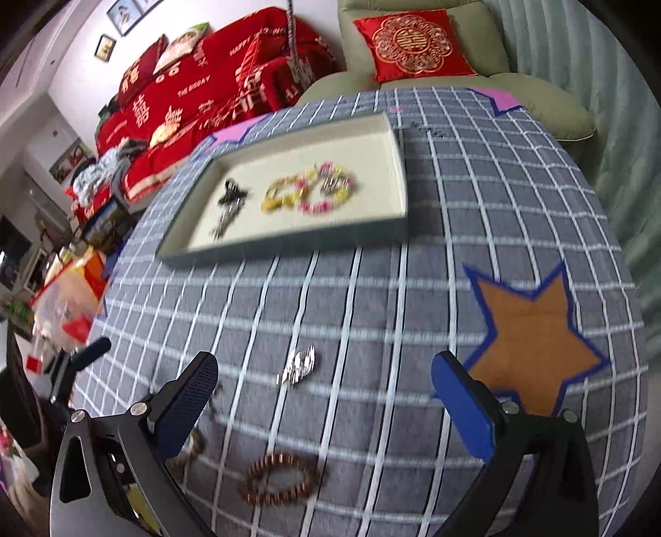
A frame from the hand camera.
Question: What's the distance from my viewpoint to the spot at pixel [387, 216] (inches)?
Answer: 7.1 in

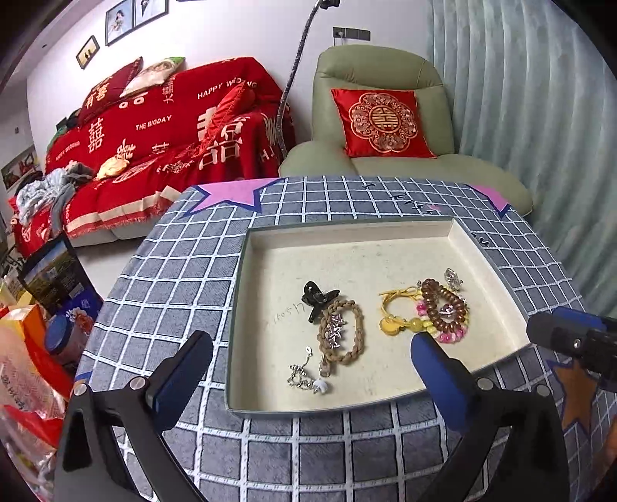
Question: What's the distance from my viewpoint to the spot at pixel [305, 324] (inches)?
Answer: 8.6 in

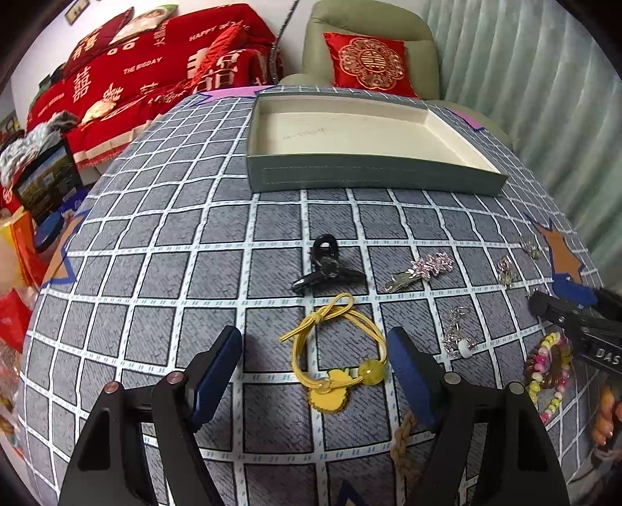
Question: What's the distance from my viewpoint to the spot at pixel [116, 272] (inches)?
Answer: 5.4 in

